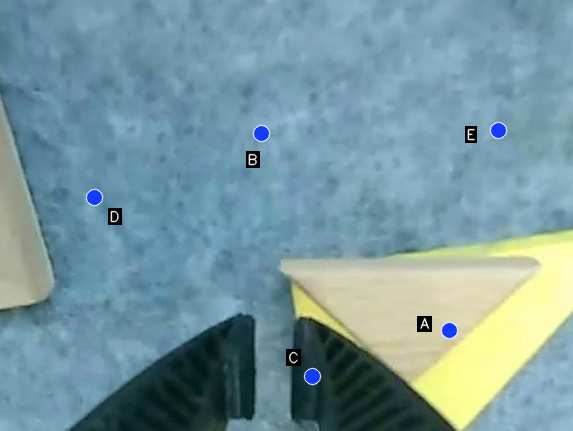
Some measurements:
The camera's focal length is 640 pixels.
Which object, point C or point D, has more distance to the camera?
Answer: point D
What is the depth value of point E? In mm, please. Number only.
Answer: 128
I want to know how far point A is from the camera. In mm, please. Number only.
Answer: 131
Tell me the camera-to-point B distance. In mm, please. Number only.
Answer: 131
